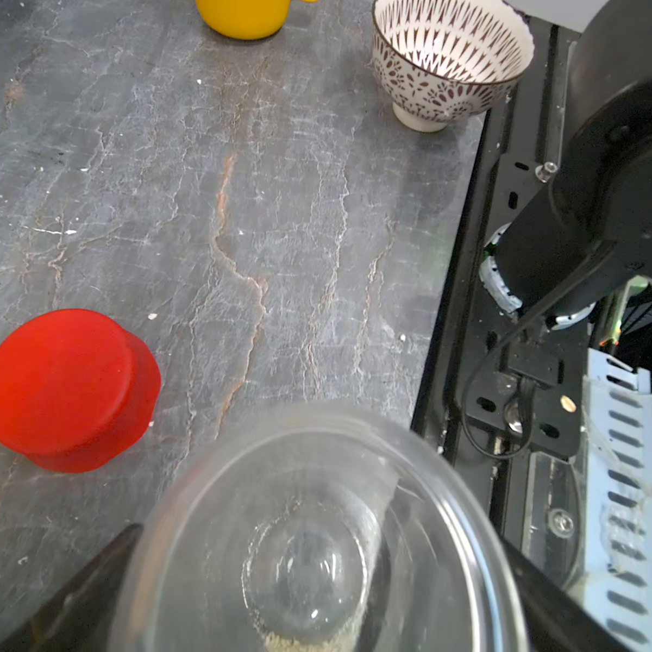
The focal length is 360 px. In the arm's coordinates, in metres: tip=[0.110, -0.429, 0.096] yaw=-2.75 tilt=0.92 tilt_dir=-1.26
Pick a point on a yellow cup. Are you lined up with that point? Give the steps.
Yellow cup: pixel (241, 25)
Going straight down, the gripper lands at: (285, 528)
Gap right in the image ≈ -0.046 m
Gap up in the image ≈ 0.346 m
Image right, in the arm's axes = (cos(yaw), sin(yaw)) = (cos(-2.75), sin(-2.75)) = (-0.924, -0.382)
Image up, in the arm's axes = (-sin(yaw), cos(yaw)) = (0.382, -0.924)
Move = gap right · image right + gap up · image up = -0.046 · (-0.924, -0.382) + 0.346 · (0.382, -0.924) = (0.175, -0.302) m
New position = tip + move = (0.110, -0.429) + (0.175, -0.302) = (0.285, -0.731) m
Length of the move = √(0.175² + (-0.302)²) = 0.349 m
Lined up (within 0.02 m)? 0.349 ≥ 0.02, so no
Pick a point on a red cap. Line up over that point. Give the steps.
Red cap: pixel (71, 378)
Going straight down, the gripper lands at: (285, 528)
Gap right in the image ≈ -0.099 m
Gap up in the image ≈ 0.056 m
Image right, in the arm's axes = (cos(yaw), sin(yaw)) = (cos(-2.75), sin(-2.75)) = (-0.924, -0.382)
Image up, in the arm's axes = (-sin(yaw), cos(yaw)) = (0.382, -0.924)
Move = gap right · image right + gap up · image up = -0.099 · (-0.924, -0.382) + 0.056 · (0.382, -0.924) = (0.113, -0.014) m
New position = tip + move = (0.110, -0.429) + (0.113, -0.014) = (0.223, -0.443) m
Length of the move = √(0.113² + (-0.014)²) = 0.114 m
Lined up before moving (within 0.02 m)? 0.114 ≥ 0.02, so no
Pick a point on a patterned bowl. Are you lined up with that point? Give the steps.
Patterned bowl: pixel (451, 48)
Going straight down, the gripper lands at: (285, 528)
Gap right in the image ≈ 0.124 m
Gap up in the image ≈ 0.321 m
Image right, in the arm's axes = (cos(yaw), sin(yaw)) = (cos(-2.75), sin(-2.75)) = (-0.924, -0.382)
Image up, in the arm's axes = (-sin(yaw), cos(yaw)) = (0.382, -0.924)
Move = gap right · image right + gap up · image up = 0.124 · (-0.924, -0.382) + 0.321 · (0.382, -0.924) = (0.008, -0.344) m
New position = tip + move = (0.110, -0.429) + (0.008, -0.344) = (0.118, -0.773) m
Length of the move = √(0.008² + (-0.344)²) = 0.344 m
Lined up (within 0.02 m)? 0.344 ≥ 0.02, so no
